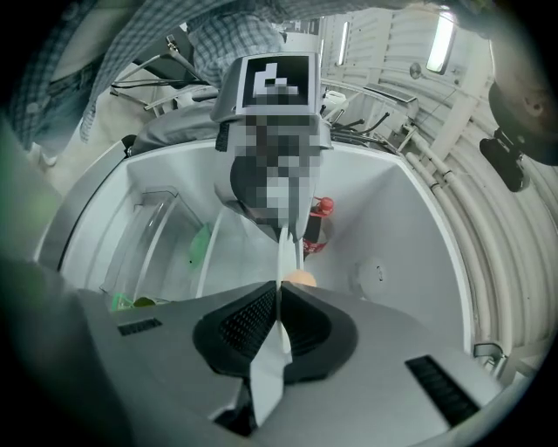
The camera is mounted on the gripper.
- distance camera to the surface at <247, 124>: 7.7 cm
- farther target (the surface at <360, 270>, the surface at <341, 151>): the surface at <360, 270>
- nearer to lens (the surface at <280, 108> / the surface at <336, 138>): the surface at <280, 108>
- the surface at <291, 127> camera distance: 7.7 cm
- the surface at <245, 230> camera distance: 52.0 cm
- the surface at <291, 127> → the surface at <336, 138> length: 67.1 cm
- d(the surface at <280, 108>, the surface at <341, 151>): 22.2 cm
